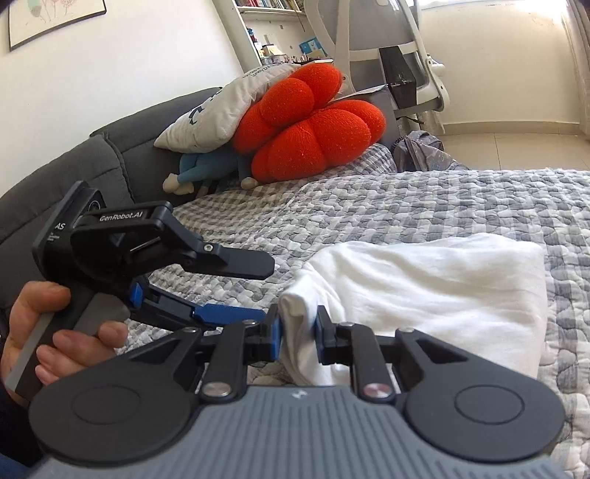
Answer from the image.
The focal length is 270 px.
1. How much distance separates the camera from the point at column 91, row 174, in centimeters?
About 62.6 centimeters.
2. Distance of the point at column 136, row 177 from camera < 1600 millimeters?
Yes
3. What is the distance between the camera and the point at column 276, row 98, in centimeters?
Estimated at 56.8 centimeters.
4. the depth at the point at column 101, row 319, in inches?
About 5.9 inches.
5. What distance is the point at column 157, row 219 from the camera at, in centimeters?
The point at column 157, row 219 sits about 12.6 centimeters away.
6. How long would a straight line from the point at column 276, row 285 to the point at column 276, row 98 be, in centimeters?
Best guess: 47.1 centimeters.
